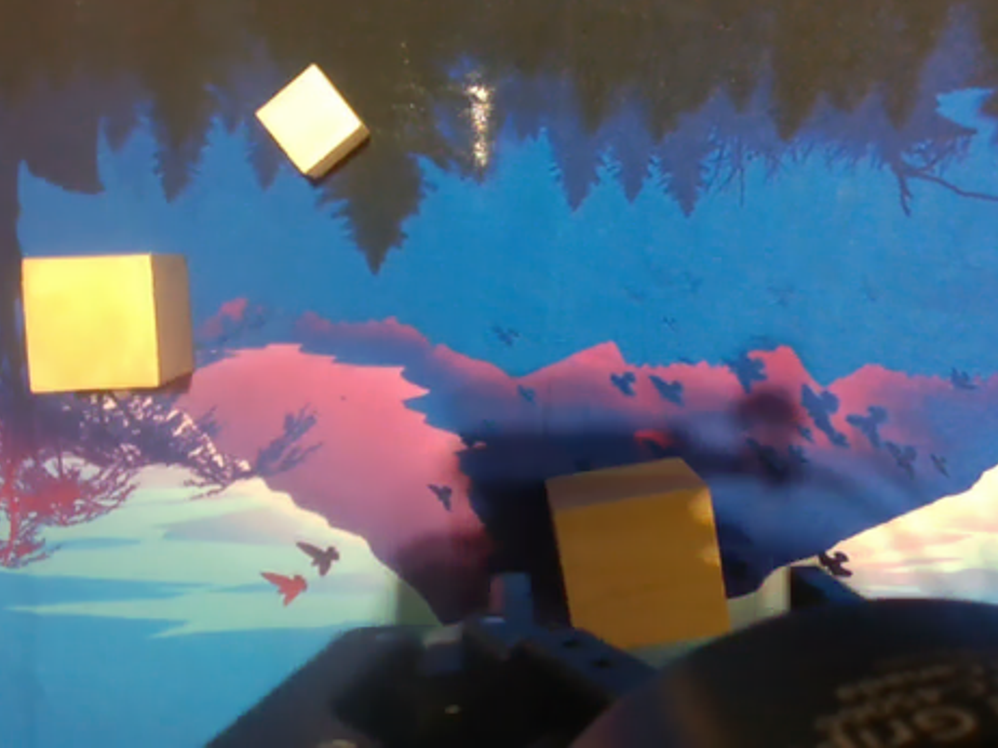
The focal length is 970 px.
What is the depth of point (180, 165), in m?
0.412
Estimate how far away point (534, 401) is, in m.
0.424
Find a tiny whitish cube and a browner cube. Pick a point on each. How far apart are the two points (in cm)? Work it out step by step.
Tiny whitish cube: at (312, 119), depth: about 38.2 cm
Browner cube: at (638, 552), depth: about 37.2 cm
Gap in the image plane: about 20.9 cm
Depth gap = 38.2 - 37.2 = 1.0 cm
Distance = sqrt(gap in the image plane^2 + depth gap^2) = sqrt(20.9^2 + 1.0^2) = 20.9 cm
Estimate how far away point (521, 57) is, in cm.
40.9
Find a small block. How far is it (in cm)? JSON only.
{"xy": [106, 323], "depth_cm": 36.9}
